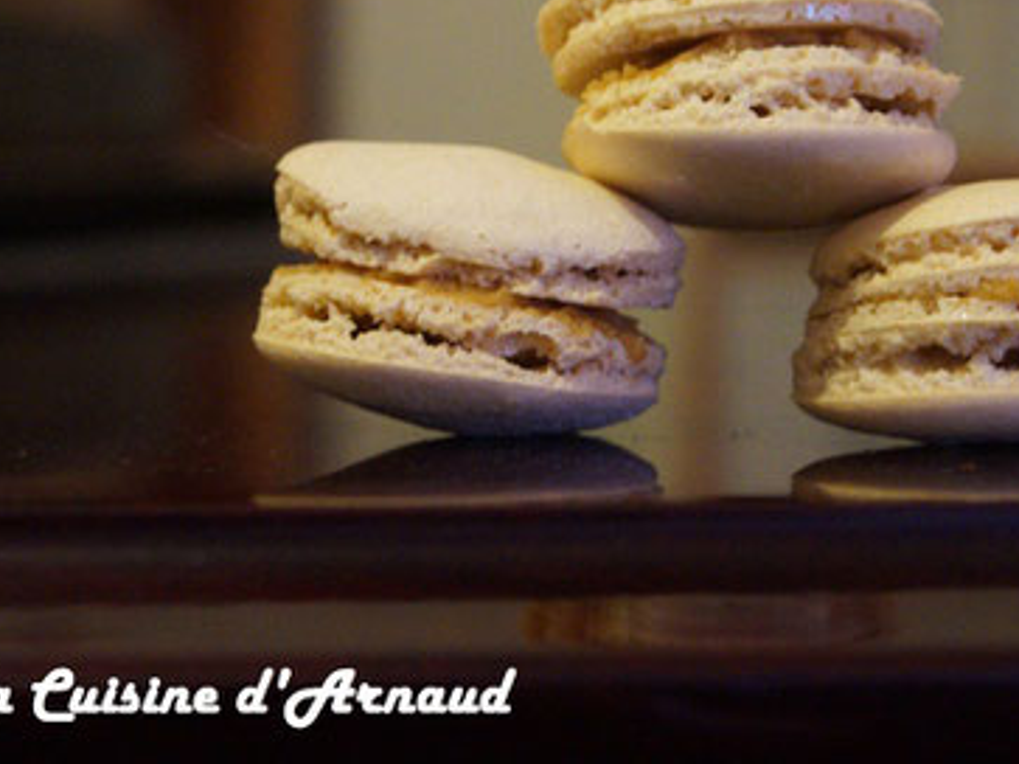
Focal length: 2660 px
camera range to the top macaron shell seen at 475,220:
0.271 metres
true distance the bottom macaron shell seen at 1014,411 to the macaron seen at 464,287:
0.058 metres
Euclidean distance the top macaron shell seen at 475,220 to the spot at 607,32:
0.032 metres
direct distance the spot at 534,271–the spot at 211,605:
0.061 metres
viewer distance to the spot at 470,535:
0.229 metres
